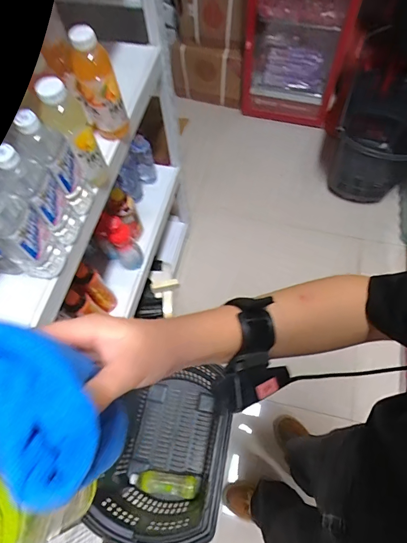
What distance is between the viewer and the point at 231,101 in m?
2.13

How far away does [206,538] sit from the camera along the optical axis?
86.2 cm

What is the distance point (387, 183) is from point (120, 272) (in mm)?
1365

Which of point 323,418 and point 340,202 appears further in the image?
point 340,202

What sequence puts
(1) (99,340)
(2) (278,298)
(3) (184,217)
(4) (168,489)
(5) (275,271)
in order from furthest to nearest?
(5) (275,271) > (3) (184,217) > (4) (168,489) > (2) (278,298) > (1) (99,340)

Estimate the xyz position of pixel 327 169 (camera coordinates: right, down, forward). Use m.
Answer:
(0.598, -0.492, 1.702)

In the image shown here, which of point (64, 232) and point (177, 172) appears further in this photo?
point (177, 172)

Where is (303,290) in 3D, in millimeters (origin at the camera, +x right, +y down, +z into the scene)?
(98, 18, 346)

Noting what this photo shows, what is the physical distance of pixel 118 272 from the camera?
1.09 meters

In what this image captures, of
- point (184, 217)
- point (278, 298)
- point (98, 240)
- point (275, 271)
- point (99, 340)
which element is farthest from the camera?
point (275, 271)

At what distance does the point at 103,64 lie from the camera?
0.61 meters

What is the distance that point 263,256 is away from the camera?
6.010 feet

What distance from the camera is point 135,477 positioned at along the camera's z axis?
3.966 feet

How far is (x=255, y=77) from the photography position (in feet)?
6.50

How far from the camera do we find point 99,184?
690 millimetres

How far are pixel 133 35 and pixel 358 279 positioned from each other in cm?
101.6

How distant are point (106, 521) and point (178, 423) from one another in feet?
1.51

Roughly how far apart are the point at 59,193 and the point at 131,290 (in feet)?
1.81

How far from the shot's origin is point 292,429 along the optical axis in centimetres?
127.8

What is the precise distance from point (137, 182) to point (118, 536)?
3.267 ft

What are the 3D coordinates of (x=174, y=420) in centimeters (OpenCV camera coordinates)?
(-11.0, 56.1, 132.4)

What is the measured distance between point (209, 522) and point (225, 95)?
205.4cm

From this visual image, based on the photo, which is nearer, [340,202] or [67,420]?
[67,420]
